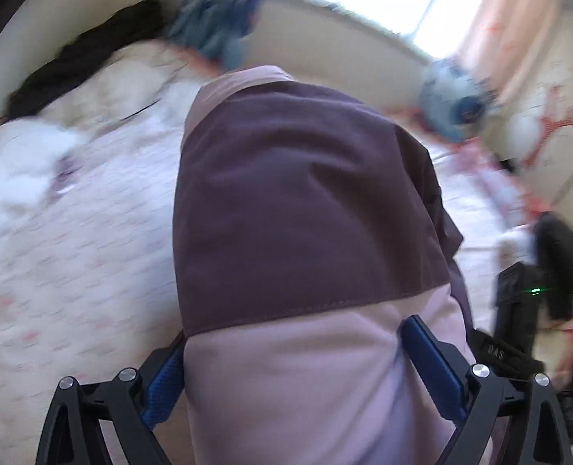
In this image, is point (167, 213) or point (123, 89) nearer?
point (167, 213)

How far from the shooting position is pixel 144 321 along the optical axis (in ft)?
0.76

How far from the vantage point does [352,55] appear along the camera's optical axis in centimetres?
91.2

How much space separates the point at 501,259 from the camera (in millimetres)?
513

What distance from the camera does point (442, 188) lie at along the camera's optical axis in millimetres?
782

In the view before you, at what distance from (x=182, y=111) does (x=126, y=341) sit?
635 mm

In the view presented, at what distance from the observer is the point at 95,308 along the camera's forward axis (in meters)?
0.22

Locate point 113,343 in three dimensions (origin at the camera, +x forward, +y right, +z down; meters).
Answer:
(0.200, -0.186, 0.112)

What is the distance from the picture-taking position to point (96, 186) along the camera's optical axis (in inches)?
14.36

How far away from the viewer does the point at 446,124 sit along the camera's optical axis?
3.376 feet

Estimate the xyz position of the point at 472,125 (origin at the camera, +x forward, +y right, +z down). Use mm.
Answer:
(1045, 1042, -643)

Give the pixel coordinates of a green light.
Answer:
(535, 291)

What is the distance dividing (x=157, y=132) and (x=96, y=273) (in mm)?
424

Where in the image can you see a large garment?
(302, 204)

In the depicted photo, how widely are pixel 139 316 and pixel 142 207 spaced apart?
179 millimetres

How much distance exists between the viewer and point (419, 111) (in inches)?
43.50

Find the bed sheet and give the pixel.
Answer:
[79, 244]

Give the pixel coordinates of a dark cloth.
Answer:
(87, 58)

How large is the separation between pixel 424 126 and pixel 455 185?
0.47 metres

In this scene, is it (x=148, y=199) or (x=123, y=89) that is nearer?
(x=148, y=199)

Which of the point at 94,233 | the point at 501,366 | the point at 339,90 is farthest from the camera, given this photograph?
the point at 339,90
